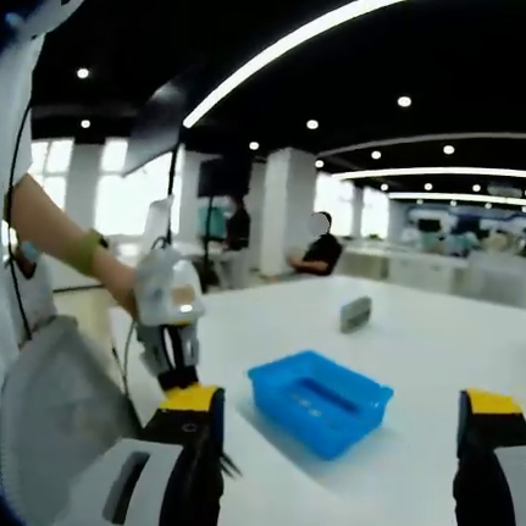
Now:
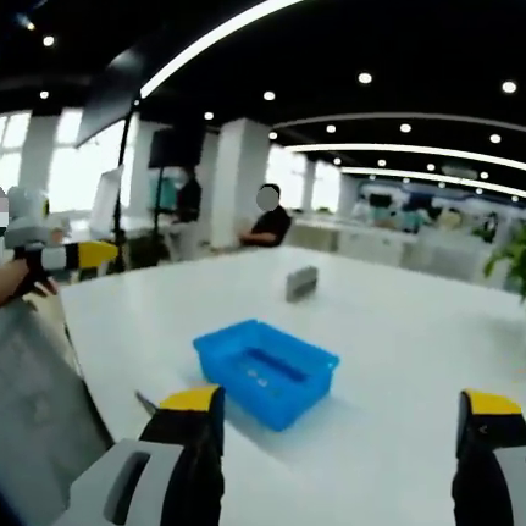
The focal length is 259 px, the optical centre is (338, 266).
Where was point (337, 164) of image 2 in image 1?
[384, 190]
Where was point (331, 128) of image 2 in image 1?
[376, 154]
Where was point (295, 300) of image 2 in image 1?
[349, 331]
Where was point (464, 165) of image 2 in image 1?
[508, 183]
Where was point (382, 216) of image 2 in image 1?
[431, 241]
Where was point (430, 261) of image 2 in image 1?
[480, 287]
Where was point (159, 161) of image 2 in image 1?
[207, 191]
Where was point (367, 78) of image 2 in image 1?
[407, 101]
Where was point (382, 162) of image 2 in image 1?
[429, 186]
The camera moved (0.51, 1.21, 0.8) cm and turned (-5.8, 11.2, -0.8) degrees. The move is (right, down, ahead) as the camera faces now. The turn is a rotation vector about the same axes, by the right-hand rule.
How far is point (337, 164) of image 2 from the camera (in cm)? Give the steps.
Same point in image 1: (384, 190)
Lens distortion: too large to triangulate
Depth ≈ 545.0 cm
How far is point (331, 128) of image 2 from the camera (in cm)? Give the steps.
Same point in image 1: (376, 154)
Lens distortion: too large to triangulate
Depth ≈ 451.4 cm
